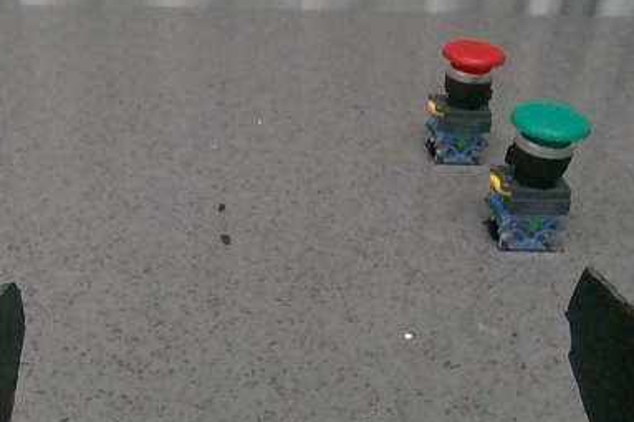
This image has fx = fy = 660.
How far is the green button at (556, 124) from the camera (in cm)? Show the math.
Real span: about 3.6 cm
Opposite edges: (513, 124), (590, 124)
Span in pixels = 590 - 513 = 77 px
Distance from the camera = focal length * real span / span in pixels = 660 * 3.6 / 77 = 30.9 cm
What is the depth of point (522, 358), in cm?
28.9
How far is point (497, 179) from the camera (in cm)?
35.3
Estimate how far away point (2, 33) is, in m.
0.671
